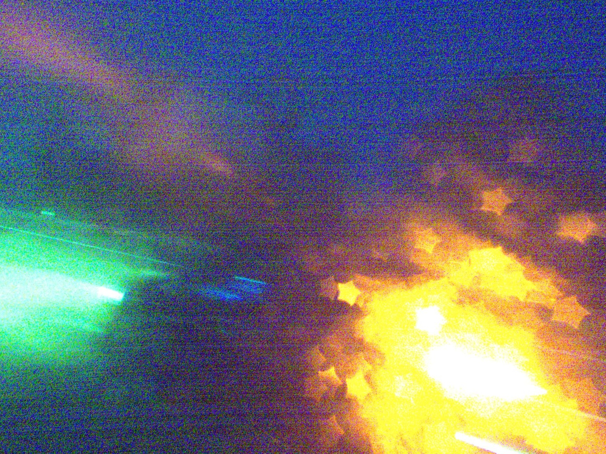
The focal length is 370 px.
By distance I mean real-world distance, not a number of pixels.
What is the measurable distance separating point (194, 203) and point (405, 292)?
35.3 meters

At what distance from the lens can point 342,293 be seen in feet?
12.2

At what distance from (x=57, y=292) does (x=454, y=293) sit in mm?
6970

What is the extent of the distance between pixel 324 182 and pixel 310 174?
4971 millimetres

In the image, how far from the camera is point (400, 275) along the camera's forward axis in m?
2.10

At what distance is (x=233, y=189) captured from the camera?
3780 cm

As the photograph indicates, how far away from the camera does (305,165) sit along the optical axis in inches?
1304

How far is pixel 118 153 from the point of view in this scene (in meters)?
51.7

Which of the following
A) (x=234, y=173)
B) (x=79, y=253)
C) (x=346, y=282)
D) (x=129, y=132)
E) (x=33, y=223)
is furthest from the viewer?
(x=129, y=132)

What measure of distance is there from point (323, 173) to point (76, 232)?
18.1 meters

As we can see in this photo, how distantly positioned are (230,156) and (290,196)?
11.4 metres

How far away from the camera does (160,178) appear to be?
43889 millimetres

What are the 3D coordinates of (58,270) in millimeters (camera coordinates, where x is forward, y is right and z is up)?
(8743, -5844, -992)

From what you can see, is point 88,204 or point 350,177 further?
point 88,204

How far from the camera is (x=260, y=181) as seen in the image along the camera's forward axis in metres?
35.2

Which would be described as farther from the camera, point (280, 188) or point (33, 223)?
point (280, 188)

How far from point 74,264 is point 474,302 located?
1104 cm

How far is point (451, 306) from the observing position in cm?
204

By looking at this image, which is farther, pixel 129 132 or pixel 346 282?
pixel 129 132

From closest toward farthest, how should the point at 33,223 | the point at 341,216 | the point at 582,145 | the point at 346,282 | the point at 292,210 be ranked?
the point at 582,145, the point at 346,282, the point at 33,223, the point at 341,216, the point at 292,210

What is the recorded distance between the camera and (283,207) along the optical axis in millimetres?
34996

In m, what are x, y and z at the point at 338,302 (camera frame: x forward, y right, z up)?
(3.61, 0.34, -0.71)

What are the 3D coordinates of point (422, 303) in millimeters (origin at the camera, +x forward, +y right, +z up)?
(2123, 676, -419)
